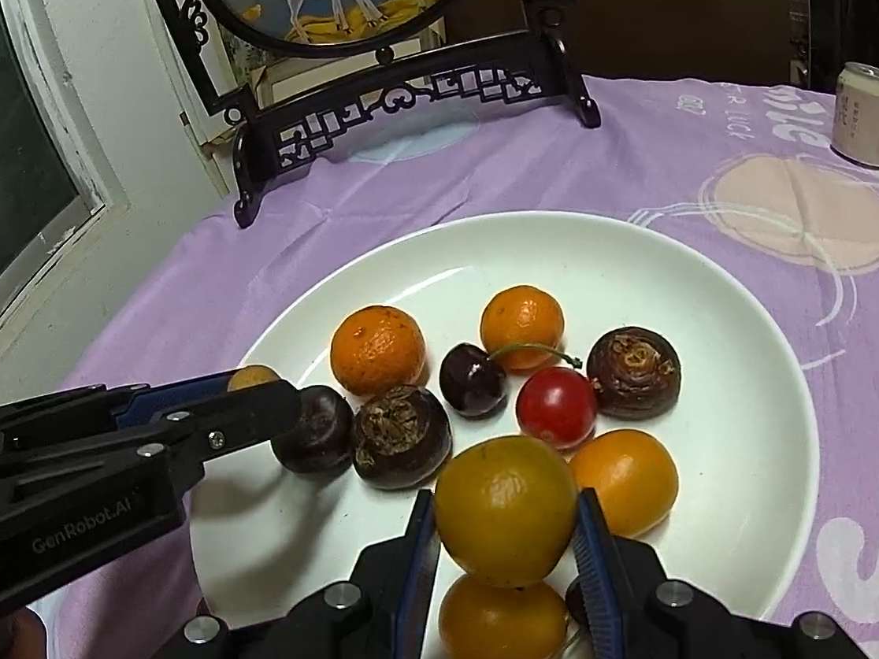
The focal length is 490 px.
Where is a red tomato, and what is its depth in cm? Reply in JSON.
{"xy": [558, 397], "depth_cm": 17.5}
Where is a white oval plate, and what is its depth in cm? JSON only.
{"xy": [273, 536], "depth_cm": 18.2}
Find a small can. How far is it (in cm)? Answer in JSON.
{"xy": [869, 96], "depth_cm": 27.0}
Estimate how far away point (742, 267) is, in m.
0.252
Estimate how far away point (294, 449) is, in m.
0.190
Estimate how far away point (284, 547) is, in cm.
17.9
